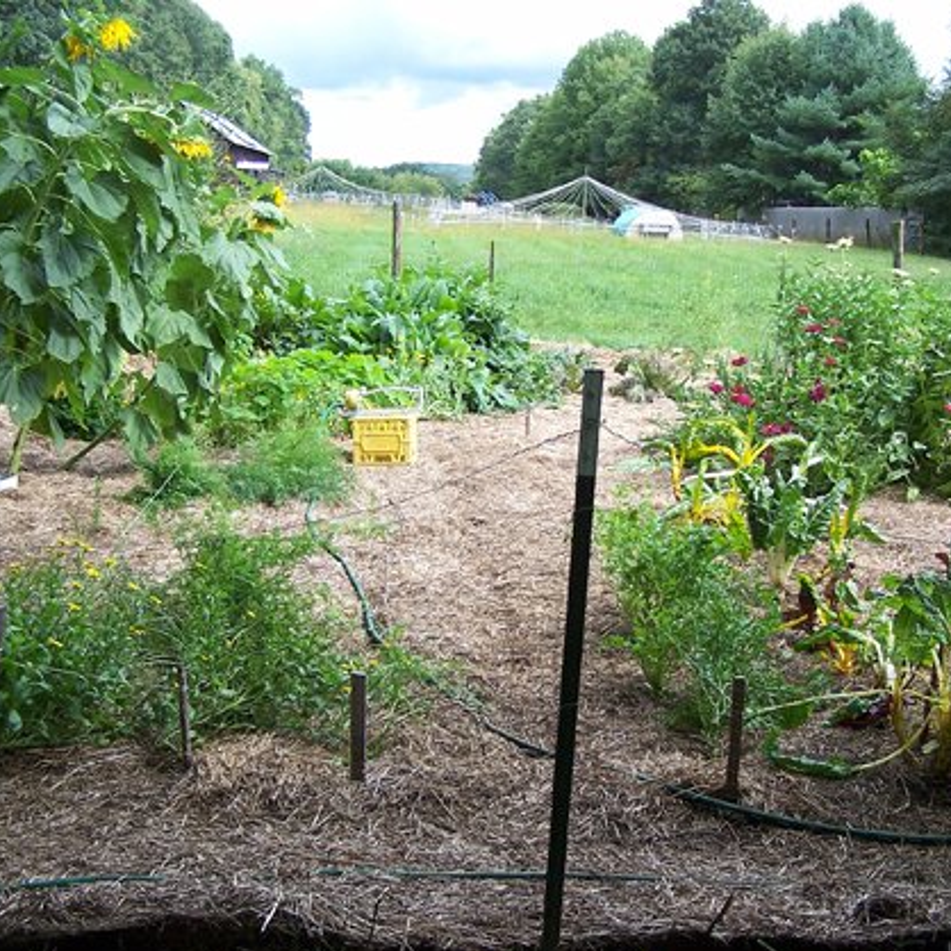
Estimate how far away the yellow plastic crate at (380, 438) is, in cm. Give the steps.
Edge pixels: (351, 436), (417, 436)
Real size ≈ 29.5 cm
Size in the image = 417 - 351 = 66 px
Focal length ≈ 1360 px
Depth = focal length · real size / size in the image = 1360 · 29.5 / 66 = 607.9 cm
